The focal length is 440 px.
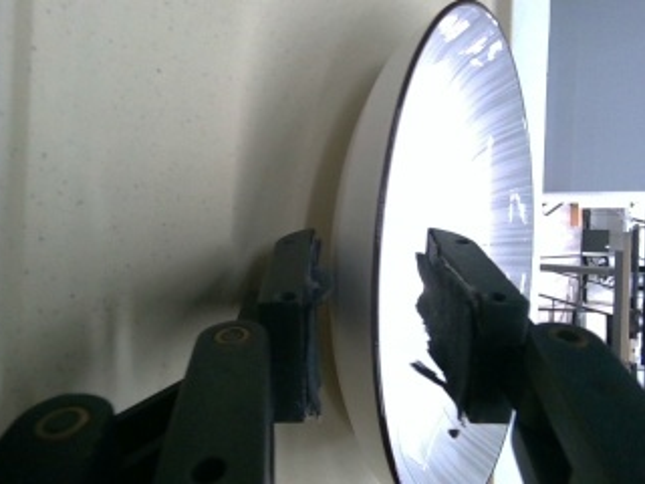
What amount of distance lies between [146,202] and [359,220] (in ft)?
0.14

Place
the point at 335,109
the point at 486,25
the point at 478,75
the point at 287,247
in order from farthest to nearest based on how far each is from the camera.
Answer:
the point at 478,75
the point at 486,25
the point at 335,109
the point at 287,247

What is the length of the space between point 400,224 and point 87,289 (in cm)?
11.4

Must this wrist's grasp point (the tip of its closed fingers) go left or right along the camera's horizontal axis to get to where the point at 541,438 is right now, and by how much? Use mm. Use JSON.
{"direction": "right", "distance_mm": 20}

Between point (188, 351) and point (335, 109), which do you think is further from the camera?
point (335, 109)

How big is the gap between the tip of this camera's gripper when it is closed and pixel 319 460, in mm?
68

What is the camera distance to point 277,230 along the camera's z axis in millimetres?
118

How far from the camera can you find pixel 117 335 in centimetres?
8.2

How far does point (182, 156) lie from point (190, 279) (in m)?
0.03

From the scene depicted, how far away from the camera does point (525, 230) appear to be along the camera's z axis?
0.764 ft

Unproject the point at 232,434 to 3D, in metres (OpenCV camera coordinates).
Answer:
(-0.010, 0.021, 0.049)

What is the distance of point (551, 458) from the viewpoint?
2.34 inches

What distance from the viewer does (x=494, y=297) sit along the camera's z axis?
7.2cm

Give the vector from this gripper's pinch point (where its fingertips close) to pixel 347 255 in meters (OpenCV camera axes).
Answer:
(-0.007, -0.004, -0.023)

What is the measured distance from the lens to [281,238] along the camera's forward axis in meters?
0.11

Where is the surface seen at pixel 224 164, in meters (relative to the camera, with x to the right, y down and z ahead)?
(-0.022, -0.018, 0.102)

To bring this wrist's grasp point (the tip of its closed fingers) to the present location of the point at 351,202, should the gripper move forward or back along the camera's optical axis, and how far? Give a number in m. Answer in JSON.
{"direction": "back", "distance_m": 0.021}

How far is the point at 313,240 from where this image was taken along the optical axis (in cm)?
9.6

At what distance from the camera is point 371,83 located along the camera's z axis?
0.512ft

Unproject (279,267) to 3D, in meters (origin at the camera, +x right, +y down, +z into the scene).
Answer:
(-0.008, 0.005, 0.082)

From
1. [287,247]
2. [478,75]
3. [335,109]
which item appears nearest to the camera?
[287,247]

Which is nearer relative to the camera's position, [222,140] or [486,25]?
[222,140]

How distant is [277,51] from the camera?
0.376 ft

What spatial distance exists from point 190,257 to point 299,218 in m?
0.04

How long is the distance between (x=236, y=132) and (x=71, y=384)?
0.06 meters
